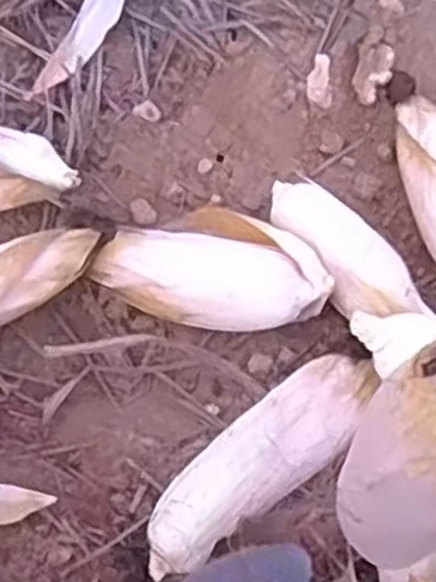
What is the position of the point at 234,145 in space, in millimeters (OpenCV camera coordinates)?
(15, -141, 825)

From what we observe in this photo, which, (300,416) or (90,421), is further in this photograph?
(90,421)

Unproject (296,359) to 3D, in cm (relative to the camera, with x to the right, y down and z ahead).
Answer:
(6.6, 5.9, 72.8)

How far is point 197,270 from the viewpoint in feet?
2.260

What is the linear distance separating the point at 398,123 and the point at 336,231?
0.486 ft

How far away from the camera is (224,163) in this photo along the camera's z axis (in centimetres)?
81.5

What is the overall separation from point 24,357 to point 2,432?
0.072 m

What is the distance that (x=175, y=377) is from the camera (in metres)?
0.738

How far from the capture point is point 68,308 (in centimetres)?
76.1

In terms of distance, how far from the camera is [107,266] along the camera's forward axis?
730 mm

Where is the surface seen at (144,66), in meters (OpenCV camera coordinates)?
(-0.077, -0.233, 0.880)

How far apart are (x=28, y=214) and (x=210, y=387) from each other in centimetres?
24.5

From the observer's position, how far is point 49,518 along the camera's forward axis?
2.199 ft

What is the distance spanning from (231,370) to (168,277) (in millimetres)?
102

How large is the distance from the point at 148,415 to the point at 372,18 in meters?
0.452

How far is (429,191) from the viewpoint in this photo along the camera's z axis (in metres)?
0.749

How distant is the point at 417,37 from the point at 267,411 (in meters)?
0.442

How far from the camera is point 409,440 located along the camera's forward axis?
0.366 metres

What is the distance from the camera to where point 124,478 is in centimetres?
68.0
